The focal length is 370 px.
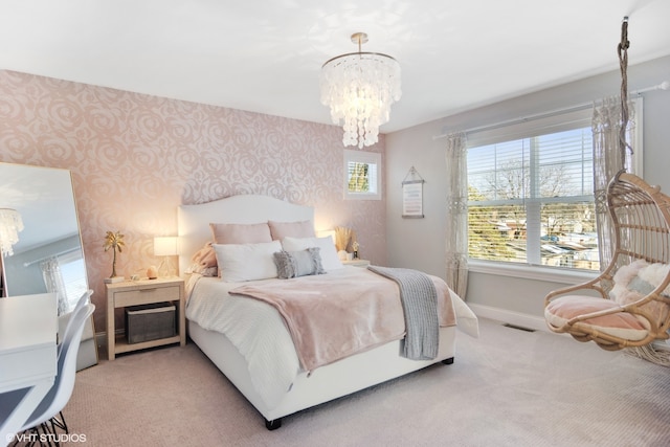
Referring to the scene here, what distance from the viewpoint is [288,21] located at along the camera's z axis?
2393 millimetres

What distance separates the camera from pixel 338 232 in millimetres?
4988

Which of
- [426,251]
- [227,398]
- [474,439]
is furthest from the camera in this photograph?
[426,251]

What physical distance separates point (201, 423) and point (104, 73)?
2971mm

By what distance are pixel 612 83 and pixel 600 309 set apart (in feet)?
7.77

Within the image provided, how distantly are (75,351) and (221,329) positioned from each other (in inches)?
44.0

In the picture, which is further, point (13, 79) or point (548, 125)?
point (548, 125)

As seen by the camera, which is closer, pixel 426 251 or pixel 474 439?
pixel 474 439

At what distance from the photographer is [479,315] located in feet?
14.3

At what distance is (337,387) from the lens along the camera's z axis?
2328 mm

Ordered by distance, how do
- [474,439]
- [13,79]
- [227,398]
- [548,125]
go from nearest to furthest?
[474,439], [227,398], [13,79], [548,125]

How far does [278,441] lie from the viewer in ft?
6.48

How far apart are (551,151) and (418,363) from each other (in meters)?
2.63

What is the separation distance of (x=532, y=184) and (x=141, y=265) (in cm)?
417

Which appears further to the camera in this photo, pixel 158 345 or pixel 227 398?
pixel 158 345

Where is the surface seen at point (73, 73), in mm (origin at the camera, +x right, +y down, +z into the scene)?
(-2288, -1311, 3205)

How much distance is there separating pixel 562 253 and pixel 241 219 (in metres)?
3.42

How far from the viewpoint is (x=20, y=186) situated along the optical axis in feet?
9.66

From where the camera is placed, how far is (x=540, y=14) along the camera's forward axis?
2.34 m

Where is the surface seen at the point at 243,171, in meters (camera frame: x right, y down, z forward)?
(-1.09, -0.62, 4.35)

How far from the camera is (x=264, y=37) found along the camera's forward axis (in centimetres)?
259

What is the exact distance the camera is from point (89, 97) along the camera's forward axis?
345 centimetres

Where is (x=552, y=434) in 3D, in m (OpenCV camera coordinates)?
(1.18, 1.15, 1.99)
